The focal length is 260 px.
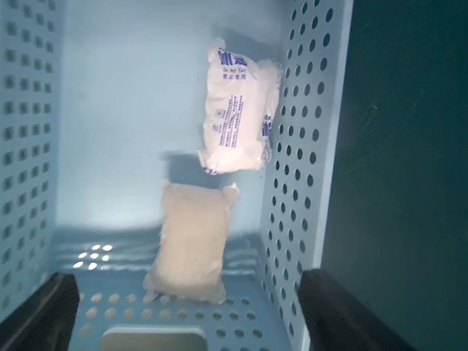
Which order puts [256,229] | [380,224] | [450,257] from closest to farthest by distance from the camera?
[256,229], [380,224], [450,257]

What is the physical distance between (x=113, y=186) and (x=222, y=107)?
0.121m

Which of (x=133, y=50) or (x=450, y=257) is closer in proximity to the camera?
(x=133, y=50)

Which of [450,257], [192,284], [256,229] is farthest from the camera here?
[450,257]

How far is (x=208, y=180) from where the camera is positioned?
25.2cm

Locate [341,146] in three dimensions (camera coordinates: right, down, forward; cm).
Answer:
(10.3, -2.9, 28.4)

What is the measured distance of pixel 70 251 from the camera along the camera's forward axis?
0.229 m

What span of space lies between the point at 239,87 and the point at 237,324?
0.590 feet

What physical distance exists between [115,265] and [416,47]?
35.6cm

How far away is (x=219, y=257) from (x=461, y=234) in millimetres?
272

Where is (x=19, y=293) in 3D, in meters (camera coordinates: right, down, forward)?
(-0.157, 0.081, 0.174)

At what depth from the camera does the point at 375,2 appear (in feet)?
0.872

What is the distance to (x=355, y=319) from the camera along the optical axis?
82 millimetres

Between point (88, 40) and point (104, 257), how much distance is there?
18.8 centimetres

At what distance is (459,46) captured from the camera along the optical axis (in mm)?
299

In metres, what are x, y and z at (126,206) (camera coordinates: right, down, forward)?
(-0.102, 0.027, 0.235)

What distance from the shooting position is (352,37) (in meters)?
0.266

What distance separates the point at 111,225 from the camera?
23.5 centimetres

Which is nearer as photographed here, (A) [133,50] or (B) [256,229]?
(A) [133,50]

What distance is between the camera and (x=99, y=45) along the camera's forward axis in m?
0.202

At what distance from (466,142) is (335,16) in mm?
225

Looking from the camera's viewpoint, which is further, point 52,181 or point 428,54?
point 428,54

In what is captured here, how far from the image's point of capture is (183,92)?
22.9cm
